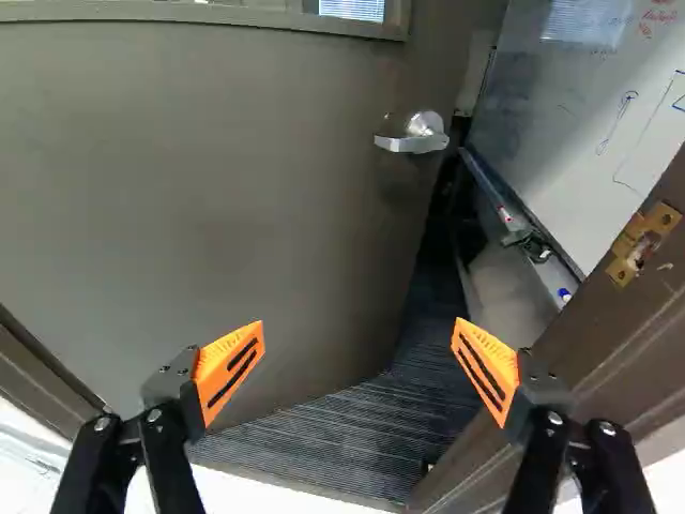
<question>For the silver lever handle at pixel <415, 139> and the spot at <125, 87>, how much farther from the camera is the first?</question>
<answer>5.2 in.</answer>
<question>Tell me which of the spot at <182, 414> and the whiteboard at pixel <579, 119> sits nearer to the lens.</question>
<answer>The spot at <182, 414>.</answer>
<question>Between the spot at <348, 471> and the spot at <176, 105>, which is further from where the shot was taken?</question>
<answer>The spot at <348, 471>.</answer>
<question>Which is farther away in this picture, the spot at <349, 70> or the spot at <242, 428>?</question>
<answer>The spot at <242, 428>.</answer>
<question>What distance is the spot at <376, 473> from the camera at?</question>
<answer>34.7 in.</answer>
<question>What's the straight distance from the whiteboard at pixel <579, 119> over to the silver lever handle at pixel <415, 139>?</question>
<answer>23.9 in.</answer>
